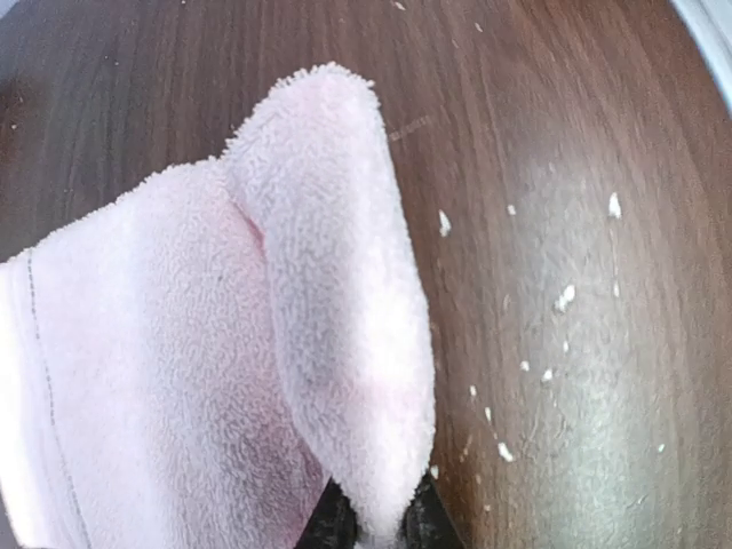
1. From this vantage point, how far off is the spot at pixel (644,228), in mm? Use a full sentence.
From the lens, the spot at pixel (644,228) is about 97 mm away.
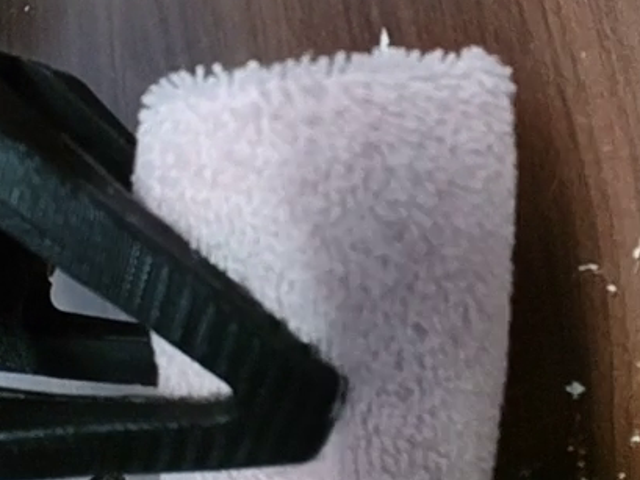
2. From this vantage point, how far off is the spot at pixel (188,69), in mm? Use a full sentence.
From the lens, the spot at pixel (188,69) is about 146 mm away.
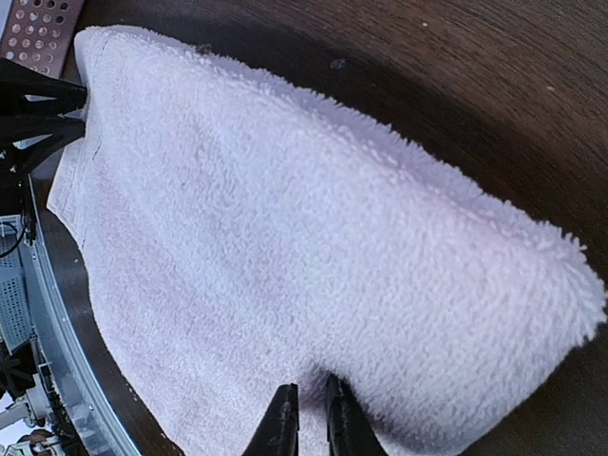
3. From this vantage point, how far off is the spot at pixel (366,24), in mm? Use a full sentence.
From the lens, the spot at pixel (366,24) is about 78 mm away.
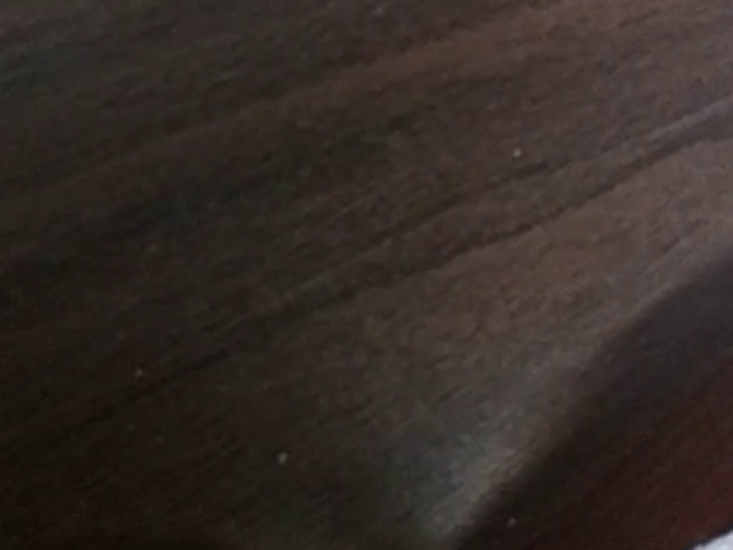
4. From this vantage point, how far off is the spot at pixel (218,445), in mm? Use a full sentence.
From the lens, the spot at pixel (218,445) is about 101 mm away.
